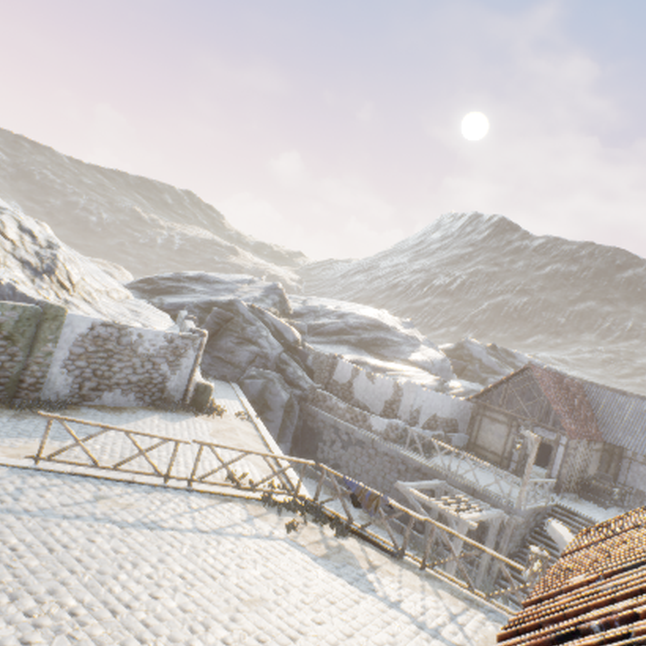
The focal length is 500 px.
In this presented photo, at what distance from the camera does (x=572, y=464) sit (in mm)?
25012

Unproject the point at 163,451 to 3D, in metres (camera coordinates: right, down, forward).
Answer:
(-4.68, 3.83, 15.77)

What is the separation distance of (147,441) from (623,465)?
25300mm

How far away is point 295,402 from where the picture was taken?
29.9 m

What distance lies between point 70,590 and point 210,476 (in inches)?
248

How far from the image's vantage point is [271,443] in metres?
19.3

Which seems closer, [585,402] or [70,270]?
[70,270]

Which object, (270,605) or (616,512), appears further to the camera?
(616,512)

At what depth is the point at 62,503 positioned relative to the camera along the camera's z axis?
36.7ft

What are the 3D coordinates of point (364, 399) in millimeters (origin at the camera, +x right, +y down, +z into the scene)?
(2492, 4307, 28463)

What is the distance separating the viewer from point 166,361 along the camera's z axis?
20314mm

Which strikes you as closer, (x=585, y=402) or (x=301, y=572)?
(x=301, y=572)

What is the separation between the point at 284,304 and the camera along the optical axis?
40967mm

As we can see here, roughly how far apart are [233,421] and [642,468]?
2222 centimetres

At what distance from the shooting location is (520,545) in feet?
69.2

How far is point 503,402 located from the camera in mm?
27300

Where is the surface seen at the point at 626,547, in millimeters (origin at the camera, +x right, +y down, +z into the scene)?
(3456, 2551, 5518)

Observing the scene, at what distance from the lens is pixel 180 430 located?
18224 mm

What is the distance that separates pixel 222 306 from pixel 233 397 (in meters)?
8.25

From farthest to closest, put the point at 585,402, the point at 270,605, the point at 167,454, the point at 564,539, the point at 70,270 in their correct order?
the point at 585,402
the point at 70,270
the point at 167,454
the point at 270,605
the point at 564,539

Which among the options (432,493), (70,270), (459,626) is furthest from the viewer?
(70,270)

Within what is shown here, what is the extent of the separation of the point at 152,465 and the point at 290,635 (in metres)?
6.08

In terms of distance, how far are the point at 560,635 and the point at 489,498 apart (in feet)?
61.5
